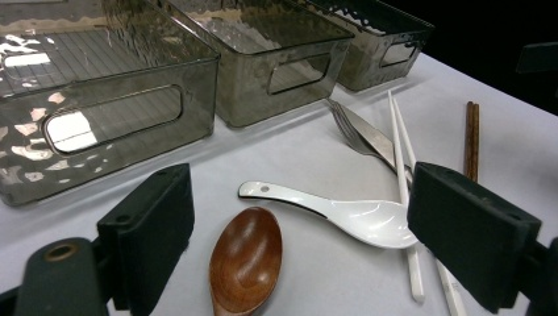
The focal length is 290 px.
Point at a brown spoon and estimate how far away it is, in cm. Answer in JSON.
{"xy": [245, 265], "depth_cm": 16.4}
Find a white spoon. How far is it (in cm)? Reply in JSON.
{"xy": [370, 220], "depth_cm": 21.0}
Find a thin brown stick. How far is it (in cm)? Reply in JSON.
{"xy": [471, 128], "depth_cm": 36.0}
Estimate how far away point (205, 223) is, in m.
0.195
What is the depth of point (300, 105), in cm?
31.6
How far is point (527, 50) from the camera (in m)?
0.258
